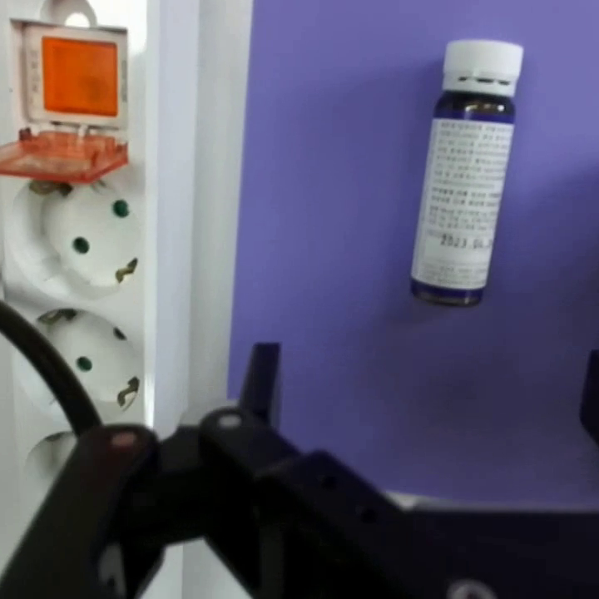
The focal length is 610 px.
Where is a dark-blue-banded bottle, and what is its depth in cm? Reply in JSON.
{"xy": [476, 109], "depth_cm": 17.5}
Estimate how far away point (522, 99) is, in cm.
19.3
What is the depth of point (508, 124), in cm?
18.0
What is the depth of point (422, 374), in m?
0.222
